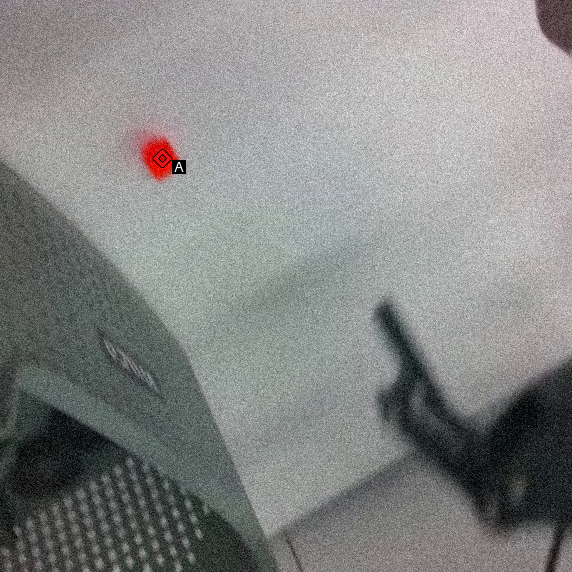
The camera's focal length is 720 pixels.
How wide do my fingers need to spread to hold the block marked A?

0.6 inches

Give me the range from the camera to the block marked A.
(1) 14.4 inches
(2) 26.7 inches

1

